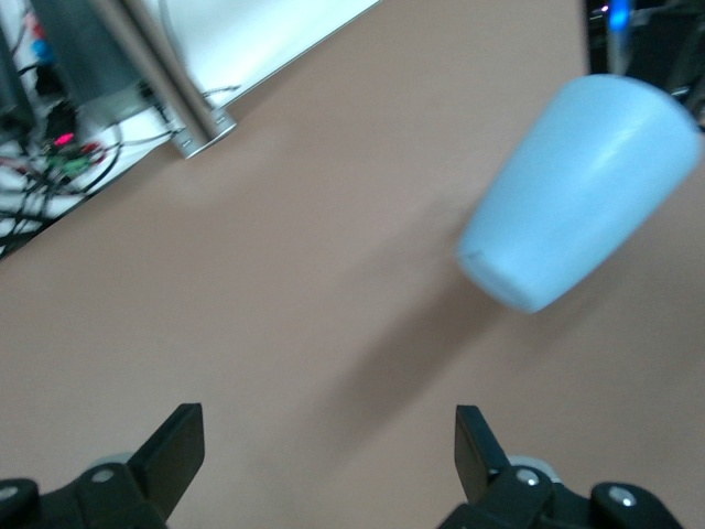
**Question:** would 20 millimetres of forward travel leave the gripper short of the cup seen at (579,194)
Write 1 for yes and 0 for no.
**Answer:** 1

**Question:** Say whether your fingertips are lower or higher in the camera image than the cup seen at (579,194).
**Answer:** In the camera image, the fingertips appear lower than the cup seen at (579,194).

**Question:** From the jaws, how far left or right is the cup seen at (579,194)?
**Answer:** Looks like 0.111 metres to the right.

